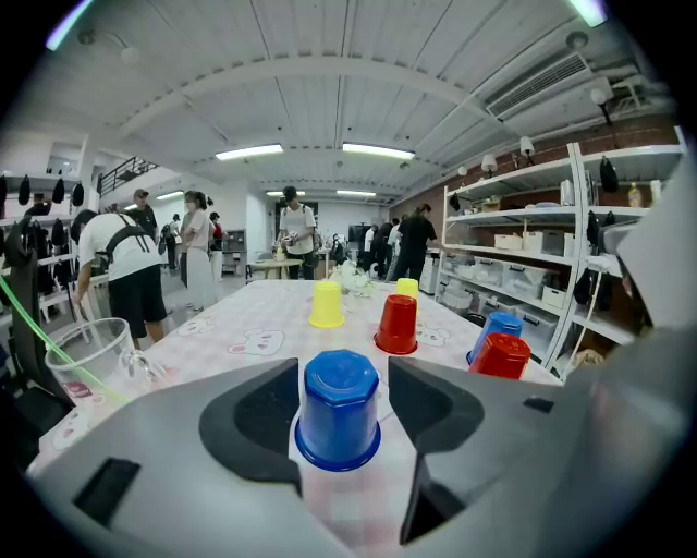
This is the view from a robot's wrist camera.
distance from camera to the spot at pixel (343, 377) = 9 cm
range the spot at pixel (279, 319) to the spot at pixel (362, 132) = 328 cm
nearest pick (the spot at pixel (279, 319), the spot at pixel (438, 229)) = the spot at pixel (279, 319)
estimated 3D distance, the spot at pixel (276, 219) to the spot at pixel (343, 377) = 628 cm
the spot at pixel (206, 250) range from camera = 159 cm
